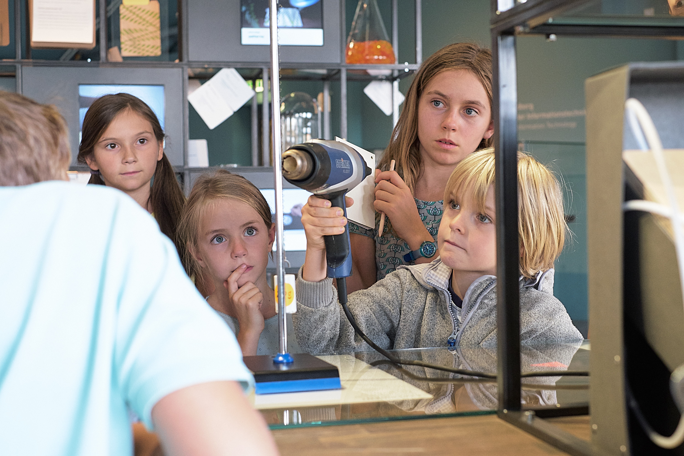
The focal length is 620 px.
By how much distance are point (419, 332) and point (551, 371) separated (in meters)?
0.44

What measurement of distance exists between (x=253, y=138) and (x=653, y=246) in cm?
263

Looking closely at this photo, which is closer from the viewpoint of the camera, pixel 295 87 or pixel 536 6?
pixel 536 6

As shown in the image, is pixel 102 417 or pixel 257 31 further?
pixel 257 31

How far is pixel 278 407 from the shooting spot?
0.60m

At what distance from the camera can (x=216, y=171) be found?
6.71ft

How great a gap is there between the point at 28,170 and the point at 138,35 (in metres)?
2.57

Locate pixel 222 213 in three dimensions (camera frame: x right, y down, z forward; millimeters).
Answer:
(-289, -34, 1487)

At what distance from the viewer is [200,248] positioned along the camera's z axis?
1522mm

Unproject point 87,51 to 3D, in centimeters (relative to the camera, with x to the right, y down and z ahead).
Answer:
(-113, -78, 273)

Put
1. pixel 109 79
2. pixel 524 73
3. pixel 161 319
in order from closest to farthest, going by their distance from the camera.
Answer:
pixel 161 319 → pixel 524 73 → pixel 109 79

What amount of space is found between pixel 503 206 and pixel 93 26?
2.54 meters

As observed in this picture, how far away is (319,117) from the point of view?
2.95 m

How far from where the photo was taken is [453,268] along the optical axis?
118 cm

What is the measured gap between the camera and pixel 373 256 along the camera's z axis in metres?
1.51

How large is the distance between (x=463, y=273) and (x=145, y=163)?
1.16 meters

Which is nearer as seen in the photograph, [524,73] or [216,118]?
[524,73]

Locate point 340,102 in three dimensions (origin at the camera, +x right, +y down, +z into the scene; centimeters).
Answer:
(-1, -60, 295)

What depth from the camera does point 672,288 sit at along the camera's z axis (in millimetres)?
410

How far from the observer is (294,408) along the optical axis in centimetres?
60

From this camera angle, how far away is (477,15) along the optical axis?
161 inches

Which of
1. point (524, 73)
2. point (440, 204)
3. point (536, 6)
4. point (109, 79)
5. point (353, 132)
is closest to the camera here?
point (536, 6)

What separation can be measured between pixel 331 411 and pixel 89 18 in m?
2.53
